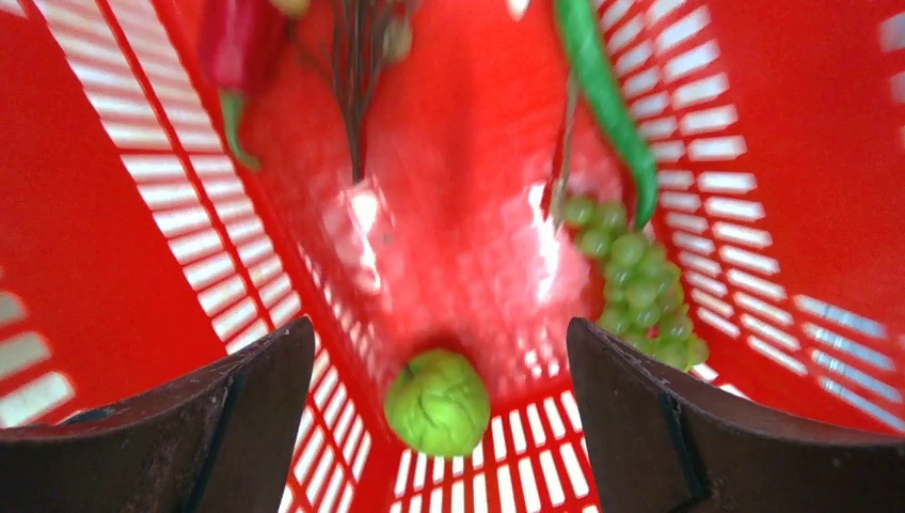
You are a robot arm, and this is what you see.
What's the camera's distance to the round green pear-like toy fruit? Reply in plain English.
From where the picture was taken, the round green pear-like toy fruit is about 290 millimeters away.
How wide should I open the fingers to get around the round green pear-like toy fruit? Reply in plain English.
The round green pear-like toy fruit is approximately 70 millimeters in width.
